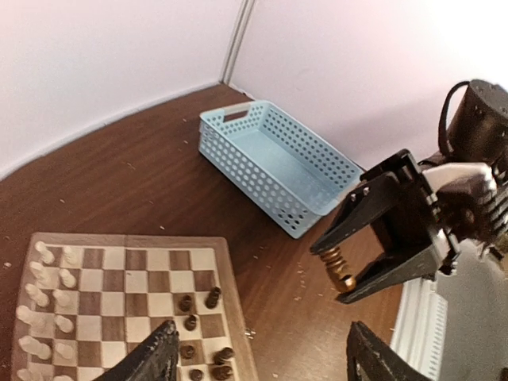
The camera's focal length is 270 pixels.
Say whether the dark pawn located at column 212, row 299 is less than 50 cm from the pincer tips. -> yes
Give me the fingertip distance to the board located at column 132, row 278. Roughly is fine. -> 26 cm
